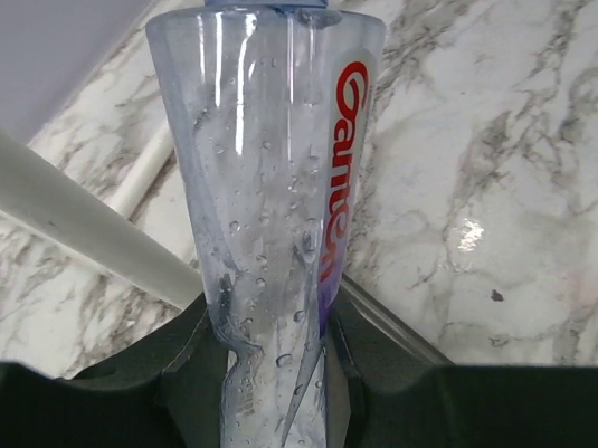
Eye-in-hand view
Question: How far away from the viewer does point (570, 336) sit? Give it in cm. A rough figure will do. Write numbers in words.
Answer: thirty centimetres

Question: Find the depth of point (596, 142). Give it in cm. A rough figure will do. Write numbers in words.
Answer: thirty-five centimetres

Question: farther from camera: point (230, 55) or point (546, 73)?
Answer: point (546, 73)

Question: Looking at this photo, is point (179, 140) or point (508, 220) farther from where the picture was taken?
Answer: point (508, 220)

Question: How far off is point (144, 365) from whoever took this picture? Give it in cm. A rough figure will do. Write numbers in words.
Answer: eight centimetres

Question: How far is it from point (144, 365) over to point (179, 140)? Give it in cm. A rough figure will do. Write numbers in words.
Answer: five centimetres

